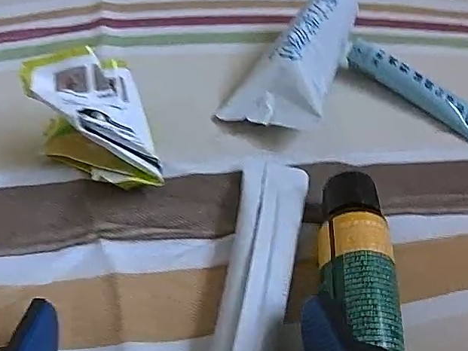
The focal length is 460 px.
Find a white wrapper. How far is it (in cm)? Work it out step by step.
Pixel: (287, 86)
Endpoints: (273, 46), (329, 91)
Apparent size = √((329 - 273)² + (91 - 46)²) = 72 px
Real size ≈ 3.1 cm
Depth = focal length × real size / apparent size = 460 × 3.1 / 72 = 19.8 cm
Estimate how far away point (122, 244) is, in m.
0.149
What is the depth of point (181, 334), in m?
0.129
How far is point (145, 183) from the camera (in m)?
0.156
